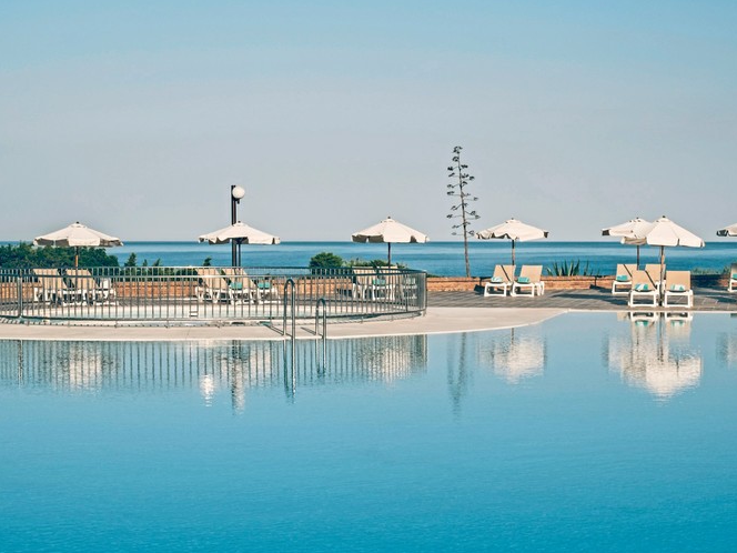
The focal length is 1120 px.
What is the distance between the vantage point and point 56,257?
34855mm

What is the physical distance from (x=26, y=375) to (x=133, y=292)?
13.3m

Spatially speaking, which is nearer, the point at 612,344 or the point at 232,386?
the point at 232,386

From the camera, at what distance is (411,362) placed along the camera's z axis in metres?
16.8

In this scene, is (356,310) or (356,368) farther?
(356,310)

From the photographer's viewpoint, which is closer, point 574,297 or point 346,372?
point 346,372

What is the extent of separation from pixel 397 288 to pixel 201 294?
5216 mm

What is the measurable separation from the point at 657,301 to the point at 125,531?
22553mm

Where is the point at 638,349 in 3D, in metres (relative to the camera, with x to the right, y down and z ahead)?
(4.51, 1.22, 18.54)

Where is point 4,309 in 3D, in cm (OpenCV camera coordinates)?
(-748, 67, 2382)

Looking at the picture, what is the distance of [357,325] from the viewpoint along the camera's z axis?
21.7 meters

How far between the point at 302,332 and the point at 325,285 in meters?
4.10

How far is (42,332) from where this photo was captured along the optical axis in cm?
2062

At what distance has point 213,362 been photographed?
1666cm

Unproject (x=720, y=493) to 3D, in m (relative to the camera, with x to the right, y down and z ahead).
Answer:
(2.78, 1.72, 8.77)

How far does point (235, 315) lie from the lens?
23705 mm

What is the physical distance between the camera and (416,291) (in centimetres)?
2420

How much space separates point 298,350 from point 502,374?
13.3 feet

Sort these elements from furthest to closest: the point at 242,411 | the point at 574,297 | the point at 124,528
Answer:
the point at 574,297, the point at 242,411, the point at 124,528

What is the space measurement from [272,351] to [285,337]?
2002 mm

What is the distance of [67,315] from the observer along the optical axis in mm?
23491

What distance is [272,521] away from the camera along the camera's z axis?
26.8 feet

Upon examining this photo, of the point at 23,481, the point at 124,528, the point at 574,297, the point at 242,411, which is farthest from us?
the point at 574,297
